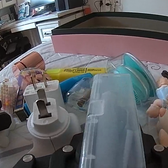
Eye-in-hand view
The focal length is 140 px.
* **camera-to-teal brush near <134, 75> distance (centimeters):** 14.1
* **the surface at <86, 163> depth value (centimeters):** 6.2
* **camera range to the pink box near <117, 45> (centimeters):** 24.3
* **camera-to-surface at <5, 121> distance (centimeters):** 12.6
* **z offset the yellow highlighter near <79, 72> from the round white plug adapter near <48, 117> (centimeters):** 11.5
